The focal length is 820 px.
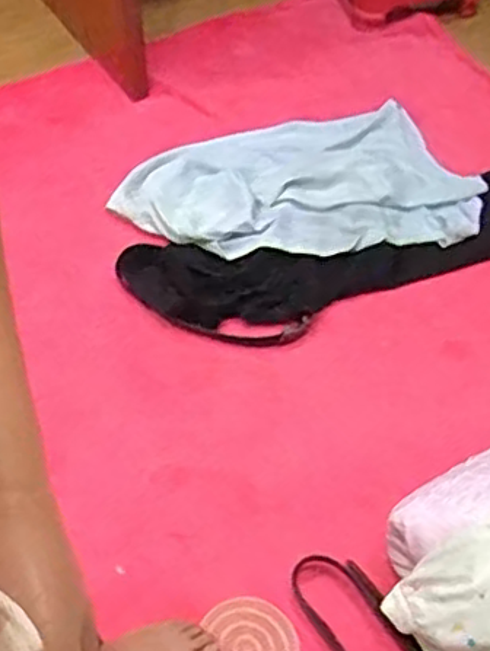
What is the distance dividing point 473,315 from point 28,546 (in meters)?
1.378

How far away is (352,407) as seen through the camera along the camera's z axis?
1.487m

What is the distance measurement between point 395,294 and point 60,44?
3.476 ft

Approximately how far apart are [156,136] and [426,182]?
58.7 centimetres

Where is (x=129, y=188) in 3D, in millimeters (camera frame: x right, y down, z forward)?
(-243, -285, 1713)

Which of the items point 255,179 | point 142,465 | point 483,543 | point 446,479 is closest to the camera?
point 483,543

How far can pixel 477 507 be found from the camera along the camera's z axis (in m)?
1.105

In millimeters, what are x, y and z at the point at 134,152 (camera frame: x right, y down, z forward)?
(-244, -381, 1814)

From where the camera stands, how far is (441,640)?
3.536 ft

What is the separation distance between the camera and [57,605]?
31.8cm

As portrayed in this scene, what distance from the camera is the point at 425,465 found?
1.431 metres

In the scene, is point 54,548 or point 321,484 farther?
point 321,484

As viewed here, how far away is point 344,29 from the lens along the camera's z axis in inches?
81.51

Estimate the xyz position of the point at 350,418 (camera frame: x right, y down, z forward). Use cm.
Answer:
(18.4, 16.6, 147.6)

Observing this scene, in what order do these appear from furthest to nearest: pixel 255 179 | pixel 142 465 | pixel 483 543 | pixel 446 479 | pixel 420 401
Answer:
1. pixel 255 179
2. pixel 420 401
3. pixel 142 465
4. pixel 446 479
5. pixel 483 543

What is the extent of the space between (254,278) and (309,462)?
361mm

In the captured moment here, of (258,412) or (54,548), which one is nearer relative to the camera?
(54,548)

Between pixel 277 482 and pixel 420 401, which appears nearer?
pixel 277 482

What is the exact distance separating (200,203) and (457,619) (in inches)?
37.29

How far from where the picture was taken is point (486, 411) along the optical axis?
1531mm

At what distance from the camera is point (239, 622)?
120.6cm

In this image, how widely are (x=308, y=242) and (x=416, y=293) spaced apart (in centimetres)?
22.2

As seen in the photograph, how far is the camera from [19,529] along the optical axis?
0.330m
